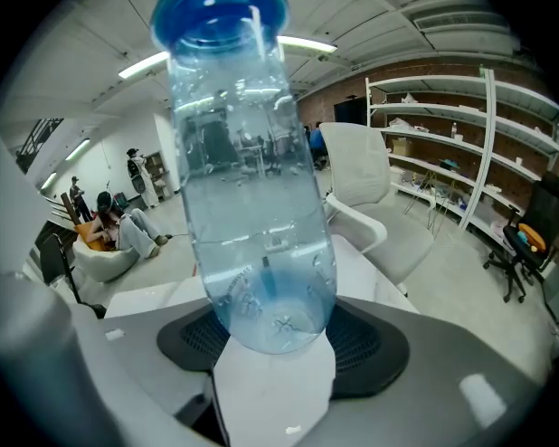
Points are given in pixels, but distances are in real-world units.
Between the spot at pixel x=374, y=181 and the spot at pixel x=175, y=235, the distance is 201.9 cm.
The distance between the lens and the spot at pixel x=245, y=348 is 22.8 cm.
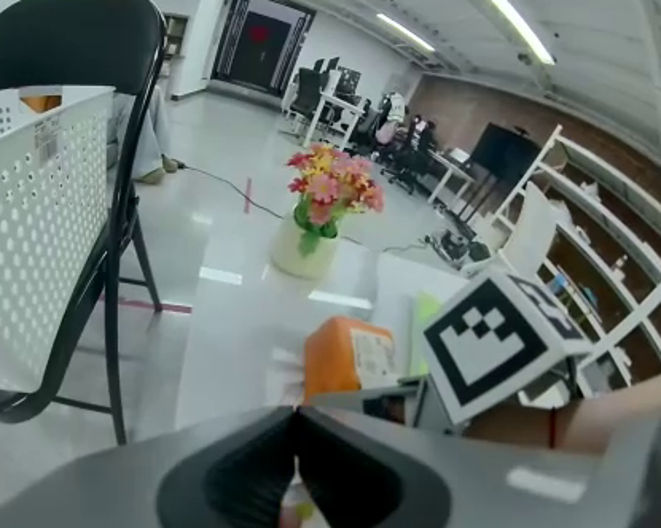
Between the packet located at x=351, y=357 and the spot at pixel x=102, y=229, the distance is 40.6 cm.
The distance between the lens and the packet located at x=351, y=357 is 21.2 cm.
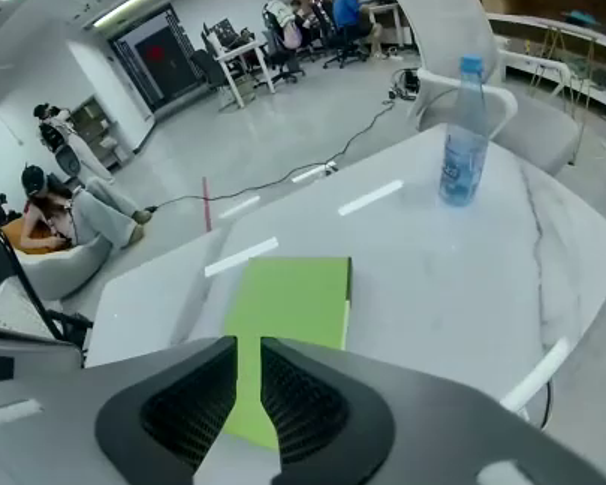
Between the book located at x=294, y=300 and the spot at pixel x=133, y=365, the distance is 24.0 cm.
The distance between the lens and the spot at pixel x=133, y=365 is 6.3 cm.
